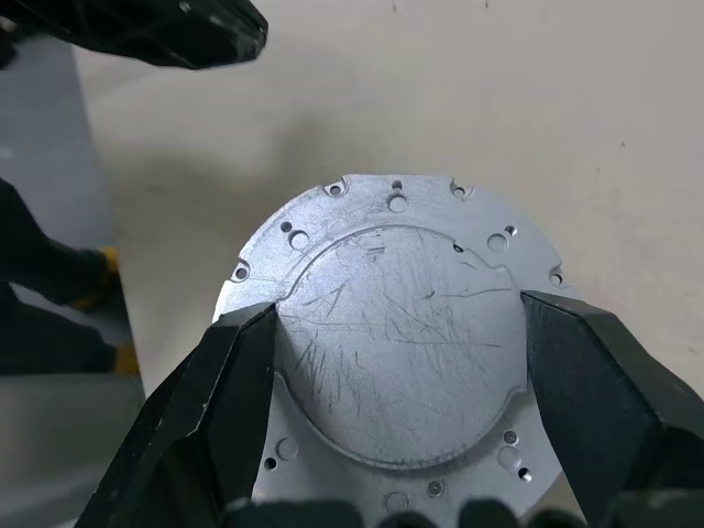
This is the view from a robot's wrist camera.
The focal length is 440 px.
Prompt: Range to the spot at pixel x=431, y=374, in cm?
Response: around 9 cm

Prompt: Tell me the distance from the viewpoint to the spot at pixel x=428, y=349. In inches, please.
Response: around 4 in

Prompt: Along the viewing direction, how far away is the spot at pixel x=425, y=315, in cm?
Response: around 10 cm

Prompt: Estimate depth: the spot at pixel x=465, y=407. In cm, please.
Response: around 9 cm

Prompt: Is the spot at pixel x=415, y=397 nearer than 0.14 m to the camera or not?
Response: yes

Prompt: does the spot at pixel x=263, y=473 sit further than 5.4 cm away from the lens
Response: yes

